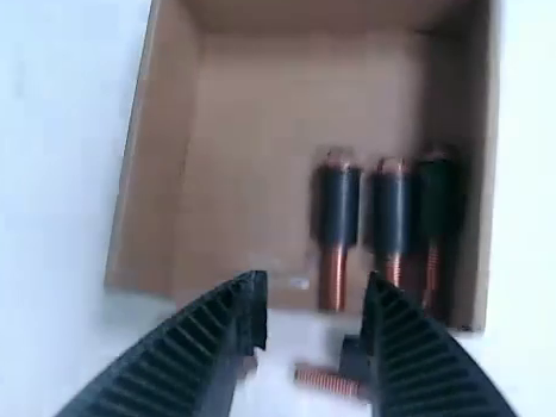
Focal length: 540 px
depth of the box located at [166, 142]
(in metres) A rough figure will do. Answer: 0.26 metres.
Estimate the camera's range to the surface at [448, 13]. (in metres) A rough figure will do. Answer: 0.24 metres.
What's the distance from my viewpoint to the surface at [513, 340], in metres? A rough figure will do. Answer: 0.23 metres.
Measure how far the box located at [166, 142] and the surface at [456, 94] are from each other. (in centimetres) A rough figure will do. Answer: 14 centimetres.
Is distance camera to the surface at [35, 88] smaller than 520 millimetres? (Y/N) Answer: Y.
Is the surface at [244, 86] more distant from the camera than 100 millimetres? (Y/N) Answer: Y.
